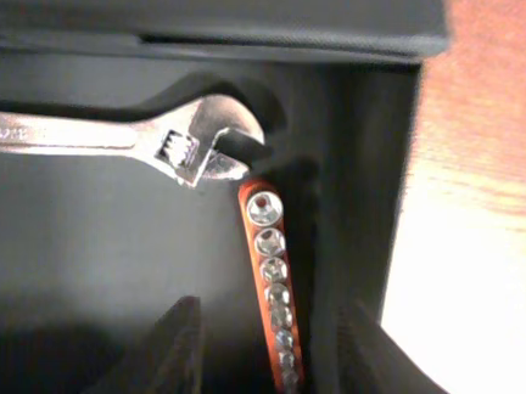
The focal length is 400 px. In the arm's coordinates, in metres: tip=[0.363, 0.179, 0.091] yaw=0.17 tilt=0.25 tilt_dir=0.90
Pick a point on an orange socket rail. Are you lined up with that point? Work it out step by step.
Orange socket rail: at (256, 191)
Spot straight below the gripper: (229, 192)
Error right in the picture: about 0.011 m
Error up in the picture: about 0.003 m
Picture right, in the arm's axes = (cos(yaw), sin(yaw)) = (cos(0.17), sin(0.17)) = (0.986, 0.169)
Picture up, in the arm's axes = (-sin(yaw), cos(yaw)) = (-0.169, 0.986)
Move = error right * picture right + error up * picture up = 0.011 * (0.986, 0.169) + 0.003 * (-0.169, 0.986) = (0.010, 0.005) m
Target = tip + move = (0.363, 0.179) + (0.010, 0.005) = (0.373, 0.184) m
Distance to move = sqrt(0.010^2 + 0.005^2) = 0.011 m
Lined up (within 0.02 m)? 0.011 < 0.02, so yes
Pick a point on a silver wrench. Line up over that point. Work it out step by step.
Silver wrench: at (169, 140)
Spot straight below the gripper: (229, 192)
Error right in the picture: about -0.027 m
Error up in the picture: about 0.028 m
Picture right, in the arm's axes = (cos(yaw), sin(yaw)) = (cos(0.17), sin(0.17)) = (0.986, 0.169)
Picture up, in the arm's axes = (-sin(yaw), cos(yaw)) = (-0.169, 0.986)
Move = error right * picture right + error up * picture up = -0.027 * (0.986, 0.169) + 0.028 * (-0.169, 0.986) = (-0.031, 0.023) m
Target = tip + move = (0.363, 0.179) + (-0.031, 0.023) = (0.332, 0.202) m
Distance to move = sqrt((-0.031)^2 + 0.023^2) = 0.039 m
Lined up before the move (within 0.02 m)? 0.039 >= 0.02, so no
